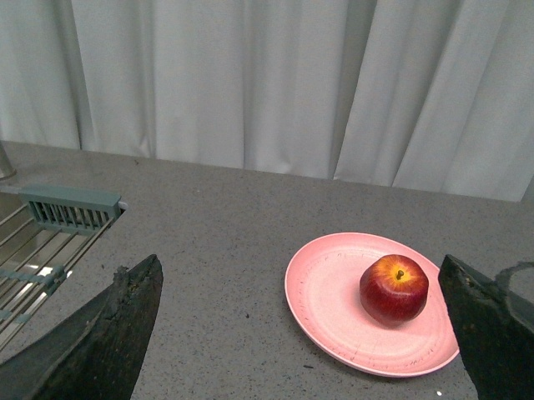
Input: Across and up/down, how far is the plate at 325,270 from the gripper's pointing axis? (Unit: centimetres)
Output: Move the gripper 7.7 cm right and 25.9 cm down.
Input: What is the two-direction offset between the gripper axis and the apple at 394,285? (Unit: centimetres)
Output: The sideways and vertical offset from the gripper's axis to the apple at 394,285 is 13.6 cm right and 20.2 cm down.
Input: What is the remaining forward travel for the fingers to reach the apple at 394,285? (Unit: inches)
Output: Still 8.0 in.
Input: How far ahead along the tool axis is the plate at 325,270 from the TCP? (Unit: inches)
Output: I'd say 11.6 in.
